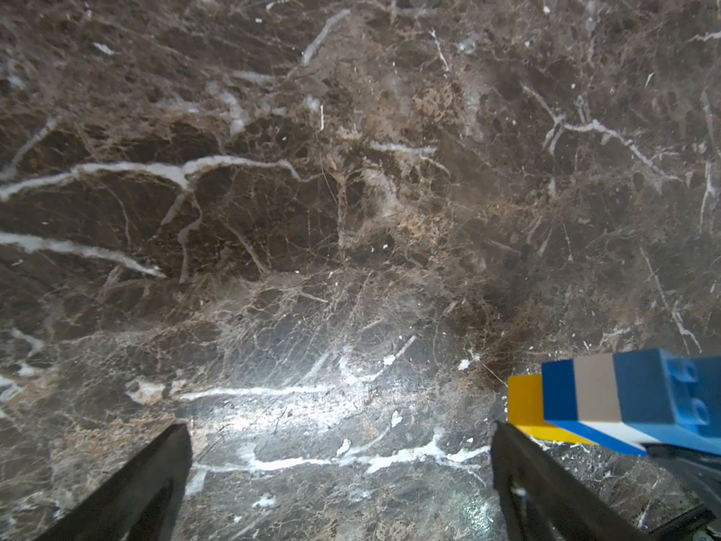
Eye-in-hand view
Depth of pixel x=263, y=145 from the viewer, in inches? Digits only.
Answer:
6.2
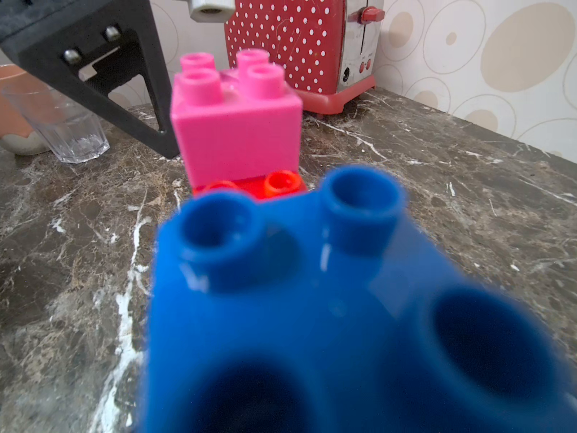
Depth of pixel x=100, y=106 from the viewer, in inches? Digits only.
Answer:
4.9
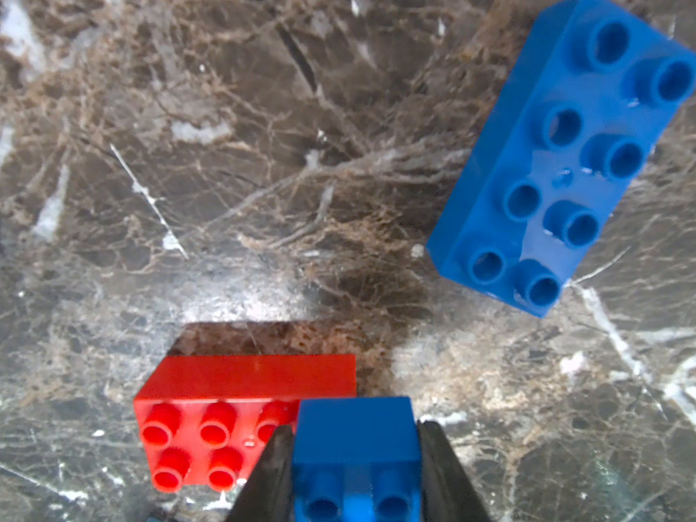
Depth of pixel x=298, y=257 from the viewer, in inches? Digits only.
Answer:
4.2
